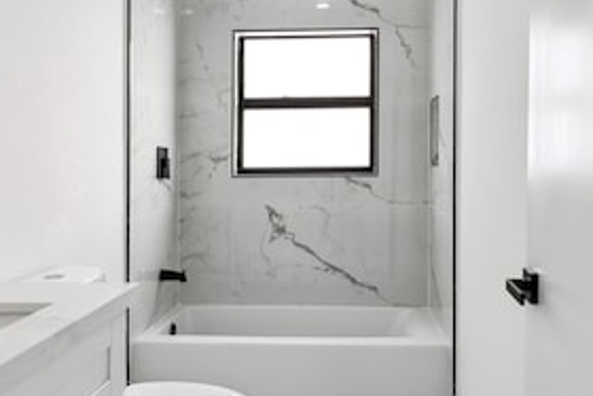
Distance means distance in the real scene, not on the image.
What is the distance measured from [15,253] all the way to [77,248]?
486mm

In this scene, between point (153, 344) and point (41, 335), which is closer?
point (41, 335)

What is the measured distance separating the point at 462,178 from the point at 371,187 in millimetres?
1095

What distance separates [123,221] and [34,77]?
98 cm

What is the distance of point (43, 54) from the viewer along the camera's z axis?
7.57 ft

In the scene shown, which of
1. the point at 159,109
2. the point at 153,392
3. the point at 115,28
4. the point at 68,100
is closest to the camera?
the point at 153,392

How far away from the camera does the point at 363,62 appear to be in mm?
4017

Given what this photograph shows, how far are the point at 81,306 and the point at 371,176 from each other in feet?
9.53

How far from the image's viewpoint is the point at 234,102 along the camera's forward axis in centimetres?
403

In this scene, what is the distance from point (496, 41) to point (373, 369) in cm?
157

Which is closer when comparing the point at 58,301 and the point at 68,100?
the point at 58,301

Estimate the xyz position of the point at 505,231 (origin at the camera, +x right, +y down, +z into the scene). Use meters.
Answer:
(0.63, 0.10, 2.08)

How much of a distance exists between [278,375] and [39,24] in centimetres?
177

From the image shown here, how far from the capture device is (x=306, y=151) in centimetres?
410

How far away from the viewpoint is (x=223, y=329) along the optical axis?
155 inches

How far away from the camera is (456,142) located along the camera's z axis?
303 cm

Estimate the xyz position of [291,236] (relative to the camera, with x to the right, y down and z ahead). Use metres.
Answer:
(-0.03, 0.22, 3.97)

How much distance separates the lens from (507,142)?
6.70ft

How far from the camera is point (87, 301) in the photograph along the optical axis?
1.20m

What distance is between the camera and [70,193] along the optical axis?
254 centimetres

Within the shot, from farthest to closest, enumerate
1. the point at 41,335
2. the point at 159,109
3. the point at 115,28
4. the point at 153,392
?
the point at 159,109 → the point at 115,28 → the point at 153,392 → the point at 41,335

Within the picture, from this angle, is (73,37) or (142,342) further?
(142,342)

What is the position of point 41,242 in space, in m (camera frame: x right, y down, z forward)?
(-0.84, 0.15, 2.31)
